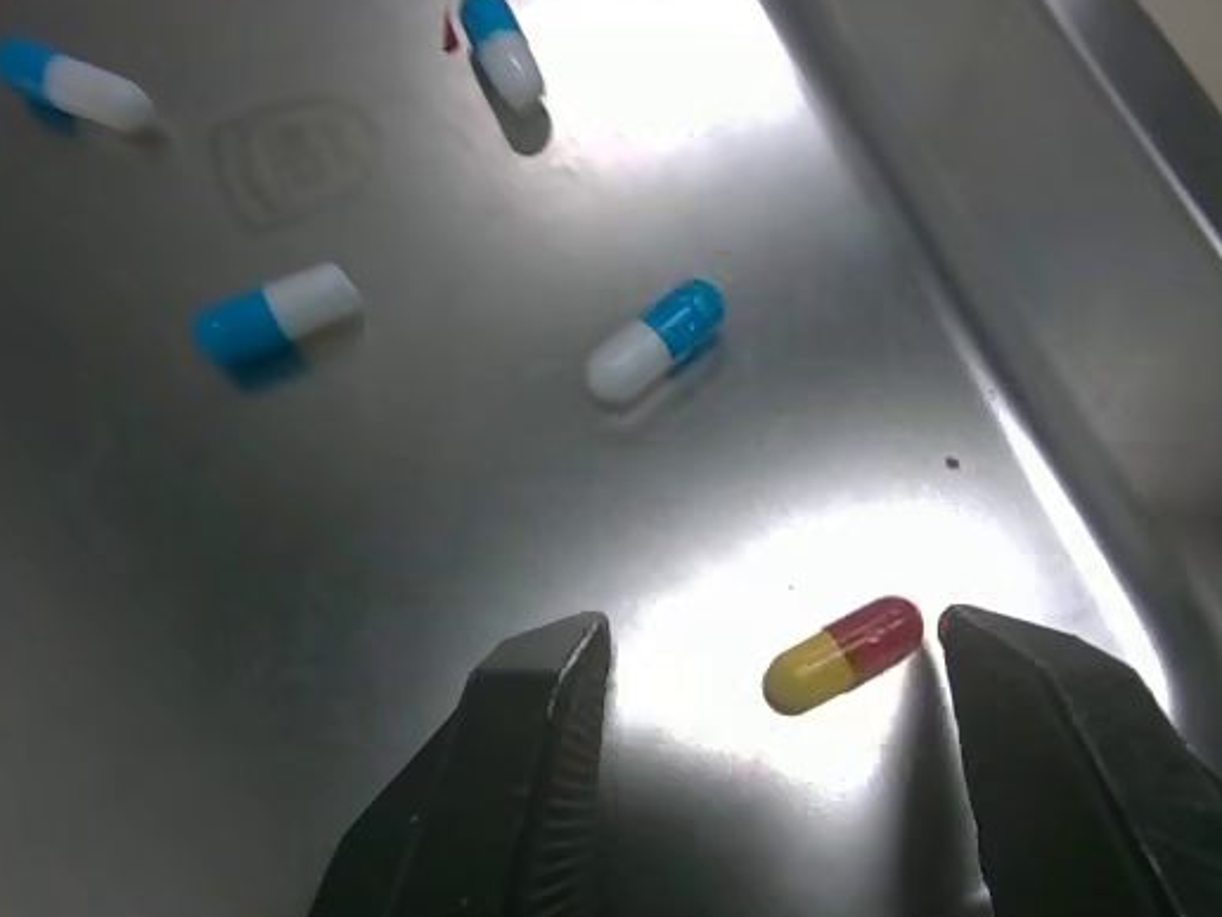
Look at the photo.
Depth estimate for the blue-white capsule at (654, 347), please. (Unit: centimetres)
About 11.3 centimetres.

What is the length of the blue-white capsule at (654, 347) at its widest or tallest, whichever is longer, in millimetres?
About 20 millimetres.

